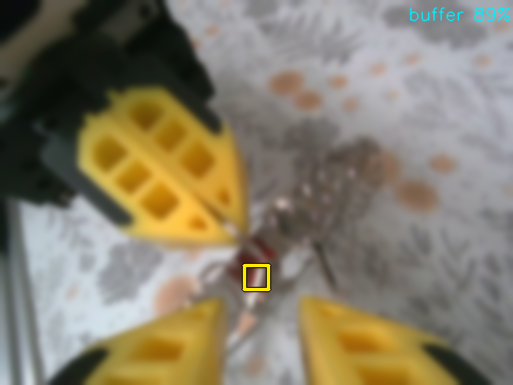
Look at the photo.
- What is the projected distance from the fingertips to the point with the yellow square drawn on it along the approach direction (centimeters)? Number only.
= 2.4
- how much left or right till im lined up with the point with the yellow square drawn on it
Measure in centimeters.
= left: 0.2
